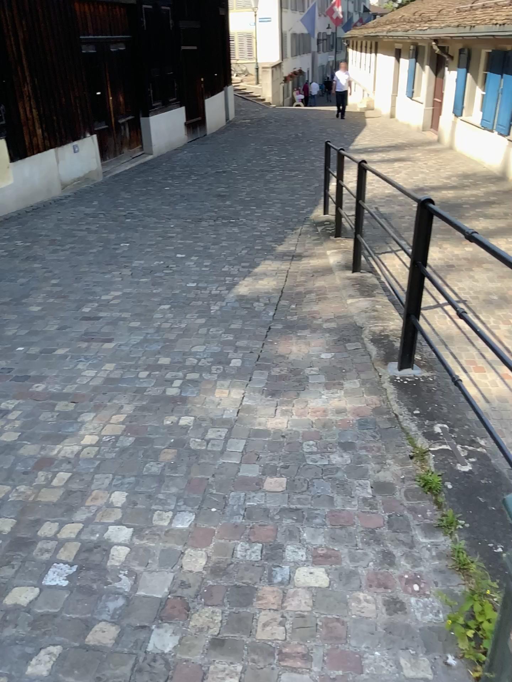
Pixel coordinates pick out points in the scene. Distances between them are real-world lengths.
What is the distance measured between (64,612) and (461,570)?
1303mm

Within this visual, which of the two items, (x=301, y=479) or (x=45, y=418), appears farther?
(x=45, y=418)

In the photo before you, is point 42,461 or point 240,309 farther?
point 240,309

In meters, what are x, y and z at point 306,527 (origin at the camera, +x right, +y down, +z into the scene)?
(0.19, 0.71, 2.14)

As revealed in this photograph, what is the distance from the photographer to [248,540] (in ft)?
6.82

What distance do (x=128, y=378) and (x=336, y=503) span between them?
1600 mm

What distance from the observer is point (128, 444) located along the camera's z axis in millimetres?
2691

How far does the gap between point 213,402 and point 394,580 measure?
1453 millimetres

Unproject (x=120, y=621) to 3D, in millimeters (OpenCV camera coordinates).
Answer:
(-426, 876, 1764)

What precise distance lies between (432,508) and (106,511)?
4.18 ft

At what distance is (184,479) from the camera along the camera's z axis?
2.44m

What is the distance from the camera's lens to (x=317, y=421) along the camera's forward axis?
9.37ft

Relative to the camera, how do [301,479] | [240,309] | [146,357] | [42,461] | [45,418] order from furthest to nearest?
[240,309] → [146,357] → [45,418] → [42,461] → [301,479]

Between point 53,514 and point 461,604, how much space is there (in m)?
1.52

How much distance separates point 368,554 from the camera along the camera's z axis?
2.00 m

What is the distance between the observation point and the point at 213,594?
1.85 m

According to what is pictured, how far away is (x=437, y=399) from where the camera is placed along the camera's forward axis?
294 cm

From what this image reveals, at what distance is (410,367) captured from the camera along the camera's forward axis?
3262 millimetres

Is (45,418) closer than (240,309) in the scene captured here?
Yes

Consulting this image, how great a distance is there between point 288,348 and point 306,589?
6.55ft

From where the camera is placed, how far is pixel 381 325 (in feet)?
13.0

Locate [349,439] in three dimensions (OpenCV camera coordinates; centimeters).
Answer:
(44, 48, 269)

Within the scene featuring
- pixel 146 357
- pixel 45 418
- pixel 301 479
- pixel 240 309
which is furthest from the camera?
pixel 240 309
